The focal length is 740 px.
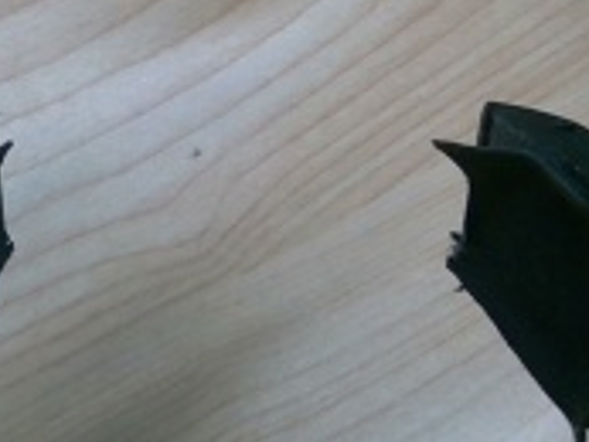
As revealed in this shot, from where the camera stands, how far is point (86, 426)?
0.404 ft

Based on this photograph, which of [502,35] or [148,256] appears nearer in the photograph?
[148,256]

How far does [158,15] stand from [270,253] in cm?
5.9

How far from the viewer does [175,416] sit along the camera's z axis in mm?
129

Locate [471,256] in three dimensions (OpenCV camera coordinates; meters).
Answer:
(0.024, 0.005, 0.107)

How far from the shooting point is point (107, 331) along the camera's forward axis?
130mm

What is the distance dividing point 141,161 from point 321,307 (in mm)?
45

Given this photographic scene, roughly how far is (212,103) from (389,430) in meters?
0.073

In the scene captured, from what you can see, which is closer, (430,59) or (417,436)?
(417,436)

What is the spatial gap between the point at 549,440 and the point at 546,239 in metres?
0.073

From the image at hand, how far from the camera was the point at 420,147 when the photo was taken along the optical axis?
167 millimetres

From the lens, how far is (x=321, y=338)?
0.143 m

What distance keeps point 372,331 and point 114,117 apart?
2.60 inches

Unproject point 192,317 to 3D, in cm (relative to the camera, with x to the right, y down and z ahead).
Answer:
(-1.9, 1.8, 13.6)

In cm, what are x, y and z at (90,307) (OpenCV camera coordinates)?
(-3.7, 1.6, 13.0)

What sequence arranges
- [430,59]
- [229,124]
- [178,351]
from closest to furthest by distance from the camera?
1. [178,351]
2. [229,124]
3. [430,59]

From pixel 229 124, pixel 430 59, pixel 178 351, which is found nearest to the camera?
pixel 178 351

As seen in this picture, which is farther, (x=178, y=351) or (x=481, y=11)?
(x=481, y=11)

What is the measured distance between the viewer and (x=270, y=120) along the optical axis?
0.157 metres

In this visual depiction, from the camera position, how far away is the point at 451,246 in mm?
159

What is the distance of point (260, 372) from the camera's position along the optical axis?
5.37 inches

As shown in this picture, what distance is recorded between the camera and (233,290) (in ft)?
0.460

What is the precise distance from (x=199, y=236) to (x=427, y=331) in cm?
4.8
